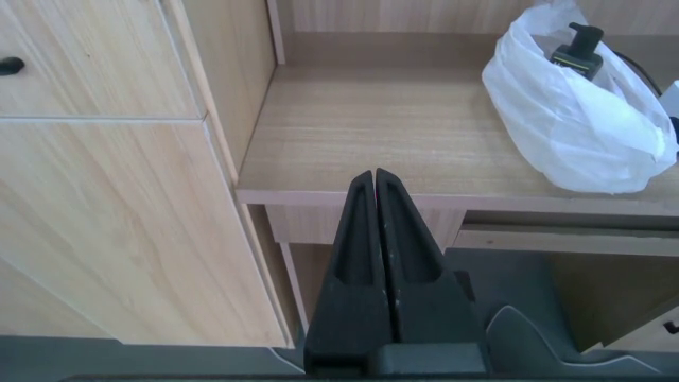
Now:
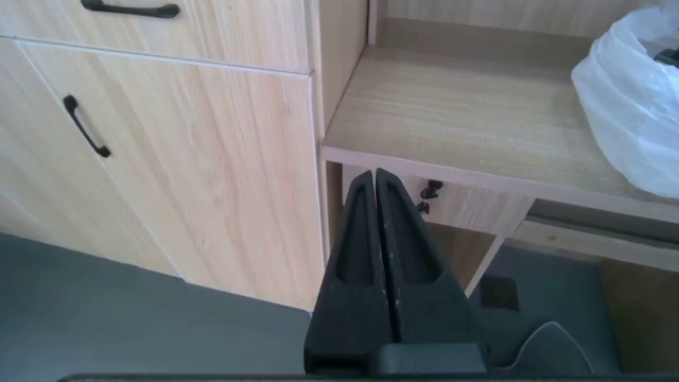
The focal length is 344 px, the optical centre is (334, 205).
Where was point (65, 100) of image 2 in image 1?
out of view
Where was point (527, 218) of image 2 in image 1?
[463, 227]
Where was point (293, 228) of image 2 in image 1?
[227, 273]
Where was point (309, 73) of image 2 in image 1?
[202, 117]
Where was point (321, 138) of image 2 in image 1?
[235, 180]
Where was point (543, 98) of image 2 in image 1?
[460, 102]
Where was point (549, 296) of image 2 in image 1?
[500, 281]
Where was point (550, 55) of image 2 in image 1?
[461, 56]
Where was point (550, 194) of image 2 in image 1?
[479, 205]
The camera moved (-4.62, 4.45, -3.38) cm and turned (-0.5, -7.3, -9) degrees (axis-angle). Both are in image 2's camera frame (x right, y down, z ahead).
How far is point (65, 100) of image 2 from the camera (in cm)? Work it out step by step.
Match in image 1: out of view, so can't triangulate
Depth ≈ 50.8 cm
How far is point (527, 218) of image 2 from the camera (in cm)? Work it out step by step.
Match in image 1: (463, 227)
Lens distortion: small
With the camera's turn undone = (463, 227) rotated by (0.5, 7.3, 9) degrees = (510, 250)
Shift in y = 250 − 218 = 32 px
Pixels from centre = 250 − 205 = 45 px
Depth = (focal length × move down − pixels from centre × move ahead) ÷ shift = (344 × 4.45 − 45 × (-3.38)) ÷ 32 = (1530.8 − (-152.1)) ÷ 32 = 1682.9 ÷ 32 = 52.6 cm
